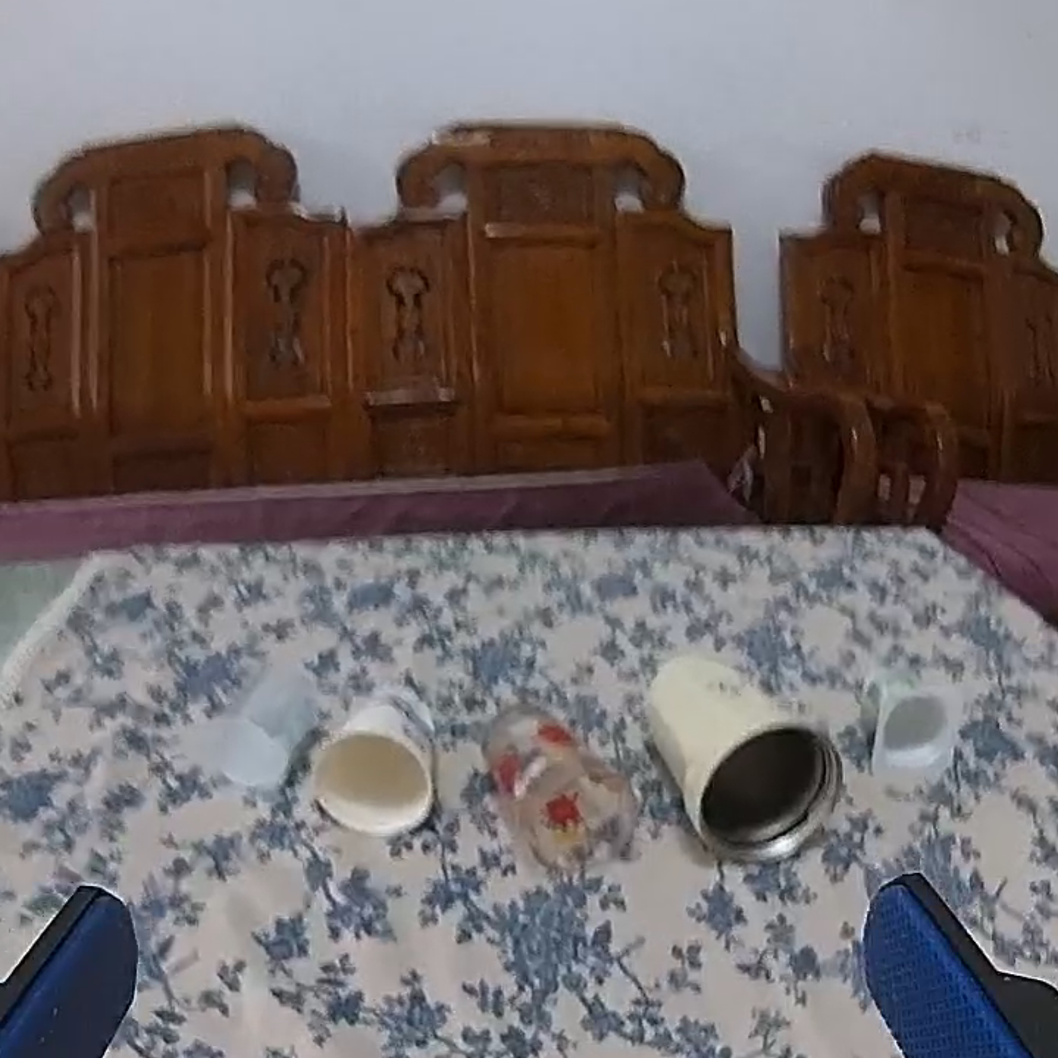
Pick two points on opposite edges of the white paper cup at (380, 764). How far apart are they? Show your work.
Actual size ≈ 7.3 cm
Edge pixels: (342, 726), (429, 813)
Size in the image = √((429 - 342)² + (813 - 726)²) = 123 px
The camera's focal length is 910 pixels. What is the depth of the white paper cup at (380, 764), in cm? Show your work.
Depth = focal length × actual size / size in the image = 910 × 7.3 / 123 = 54.0 cm
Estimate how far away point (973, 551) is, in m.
1.194
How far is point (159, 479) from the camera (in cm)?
156.4
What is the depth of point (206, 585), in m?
0.875
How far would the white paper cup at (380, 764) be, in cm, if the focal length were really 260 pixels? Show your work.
Depth = focal length × actual size / size in the image = 260 × 7.3 / 123 = 15.4 cm
